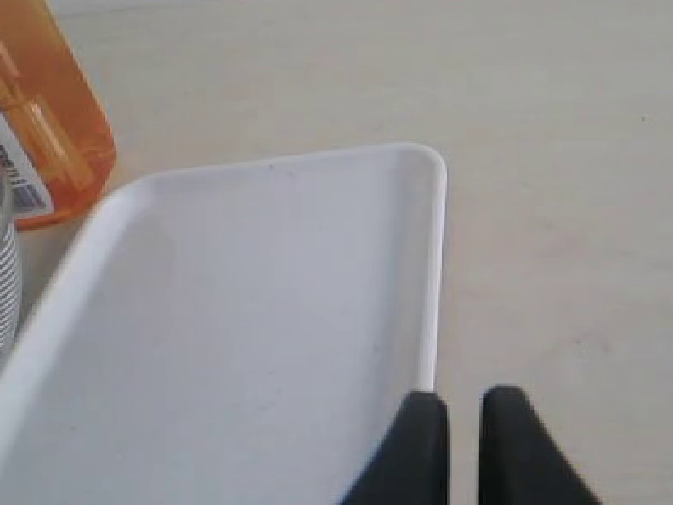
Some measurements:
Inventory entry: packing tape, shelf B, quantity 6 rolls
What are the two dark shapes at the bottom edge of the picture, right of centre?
Gripper fingers
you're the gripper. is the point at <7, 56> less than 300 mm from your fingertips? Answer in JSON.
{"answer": false}
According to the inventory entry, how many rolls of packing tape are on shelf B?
The entry lists 6 rolls of packing tape.
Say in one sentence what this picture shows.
An empty white tray lies on a pale surface, with an orange translucent object and a ridged item at the left and dark gripper fingers at the bottom.
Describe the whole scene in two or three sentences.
A shallow white tray with rounded corners sits empty on a light beige surface. At the left edge are part of an orange translucent object with a barcode label and part of a pale, ridged, rounded item. Two dark gripper fingers reach in from the bottom, and the right side of the surface is clear.
